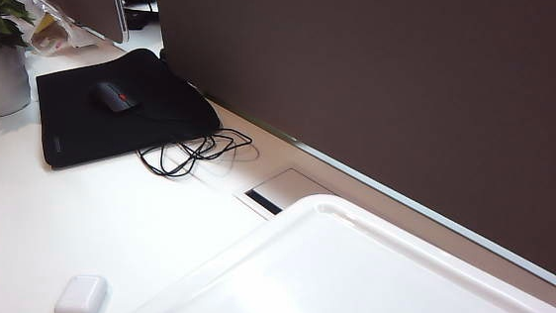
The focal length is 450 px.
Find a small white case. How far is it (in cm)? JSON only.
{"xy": [82, 298], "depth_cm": 47.5}
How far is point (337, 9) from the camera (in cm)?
53.5
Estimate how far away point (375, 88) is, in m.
0.545
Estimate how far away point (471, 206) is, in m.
0.517
